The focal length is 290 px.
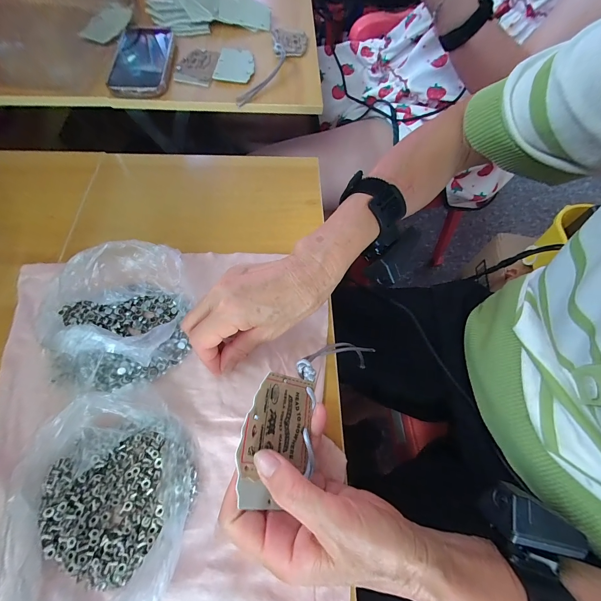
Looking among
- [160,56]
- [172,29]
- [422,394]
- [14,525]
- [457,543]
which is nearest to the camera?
[14,525]

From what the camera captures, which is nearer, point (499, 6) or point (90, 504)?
point (90, 504)

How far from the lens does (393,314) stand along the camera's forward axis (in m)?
0.385

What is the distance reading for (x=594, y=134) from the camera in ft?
0.650

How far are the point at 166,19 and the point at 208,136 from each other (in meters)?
0.199

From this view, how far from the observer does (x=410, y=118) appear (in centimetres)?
52.8

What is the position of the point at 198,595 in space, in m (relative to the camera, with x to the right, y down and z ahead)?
(-0.070, 0.201, 0.196)

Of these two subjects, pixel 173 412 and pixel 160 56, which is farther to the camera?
pixel 160 56

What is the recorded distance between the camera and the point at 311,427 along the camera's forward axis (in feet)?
0.724

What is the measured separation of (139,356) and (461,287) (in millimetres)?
438

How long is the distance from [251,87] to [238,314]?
377 millimetres

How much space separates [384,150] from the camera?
0.568 m

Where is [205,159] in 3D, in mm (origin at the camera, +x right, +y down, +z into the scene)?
(-130, -194, 396)

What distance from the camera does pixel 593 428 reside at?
0.785ft

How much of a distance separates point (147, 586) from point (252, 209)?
347 millimetres

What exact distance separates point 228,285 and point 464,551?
0.251m

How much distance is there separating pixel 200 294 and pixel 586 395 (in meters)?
0.347

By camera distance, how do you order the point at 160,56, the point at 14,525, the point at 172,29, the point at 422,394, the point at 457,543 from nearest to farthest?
the point at 14,525
the point at 457,543
the point at 422,394
the point at 172,29
the point at 160,56

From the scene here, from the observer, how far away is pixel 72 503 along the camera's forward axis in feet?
0.697

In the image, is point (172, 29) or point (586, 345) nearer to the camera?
point (586, 345)

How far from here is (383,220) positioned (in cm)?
25.8

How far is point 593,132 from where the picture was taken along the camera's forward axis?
0.198 meters

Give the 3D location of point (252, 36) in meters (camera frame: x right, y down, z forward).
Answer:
(-0.079, -0.436, 0.475)
